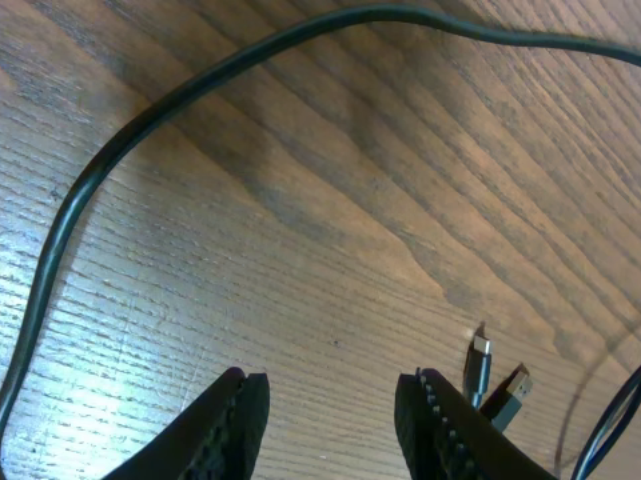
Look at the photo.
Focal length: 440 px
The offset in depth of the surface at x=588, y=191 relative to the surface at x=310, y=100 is 58 mm.
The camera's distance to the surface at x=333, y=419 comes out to 180 mm.
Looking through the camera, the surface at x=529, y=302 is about 204 mm away.
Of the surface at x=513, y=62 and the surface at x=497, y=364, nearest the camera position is the surface at x=513, y=62.
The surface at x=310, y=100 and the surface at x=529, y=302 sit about 143 mm from each other.
